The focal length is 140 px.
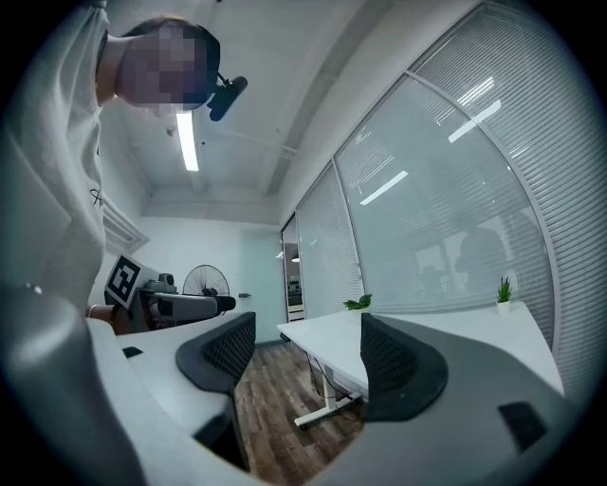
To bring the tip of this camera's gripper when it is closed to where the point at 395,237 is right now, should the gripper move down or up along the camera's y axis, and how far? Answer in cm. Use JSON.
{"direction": "up", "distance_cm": 10.0}

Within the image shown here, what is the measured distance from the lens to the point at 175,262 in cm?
200.1

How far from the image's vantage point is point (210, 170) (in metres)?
2.379

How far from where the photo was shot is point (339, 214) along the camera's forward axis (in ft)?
4.308

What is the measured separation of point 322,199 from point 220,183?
2563 mm

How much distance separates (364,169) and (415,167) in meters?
0.433

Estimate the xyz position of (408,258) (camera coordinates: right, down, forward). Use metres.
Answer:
(0.582, 0.076, 0.723)

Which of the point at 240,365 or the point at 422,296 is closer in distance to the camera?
the point at 240,365

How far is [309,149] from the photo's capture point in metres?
1.899

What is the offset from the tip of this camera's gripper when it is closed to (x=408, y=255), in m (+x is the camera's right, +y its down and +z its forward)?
(0.589, 0.007, 0.617)

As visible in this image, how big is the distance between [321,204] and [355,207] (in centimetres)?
54.2

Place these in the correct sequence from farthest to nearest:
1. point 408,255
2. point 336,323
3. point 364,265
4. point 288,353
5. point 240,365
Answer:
point 288,353
point 364,265
point 336,323
point 408,255
point 240,365

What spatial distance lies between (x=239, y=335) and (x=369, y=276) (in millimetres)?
1048

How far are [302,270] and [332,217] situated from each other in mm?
893

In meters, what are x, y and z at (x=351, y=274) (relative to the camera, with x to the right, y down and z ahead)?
(0.365, 0.240, 1.130)

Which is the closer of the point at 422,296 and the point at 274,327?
the point at 422,296

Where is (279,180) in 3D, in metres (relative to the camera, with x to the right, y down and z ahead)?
(-0.614, -1.458, 3.059)

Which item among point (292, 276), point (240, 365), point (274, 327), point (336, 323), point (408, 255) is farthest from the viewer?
point (292, 276)

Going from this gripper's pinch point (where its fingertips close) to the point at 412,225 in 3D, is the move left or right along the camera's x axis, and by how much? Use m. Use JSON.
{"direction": "right", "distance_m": 0.604}

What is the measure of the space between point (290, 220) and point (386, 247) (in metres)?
1.988

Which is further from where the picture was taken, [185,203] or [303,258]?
[185,203]

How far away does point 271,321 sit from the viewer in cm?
236.2

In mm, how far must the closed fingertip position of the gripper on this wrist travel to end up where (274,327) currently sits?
2707

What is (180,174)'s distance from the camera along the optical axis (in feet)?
7.136

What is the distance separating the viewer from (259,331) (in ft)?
7.260

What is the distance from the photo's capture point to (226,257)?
7.924 feet

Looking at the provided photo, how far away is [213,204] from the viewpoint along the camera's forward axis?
2.651 meters
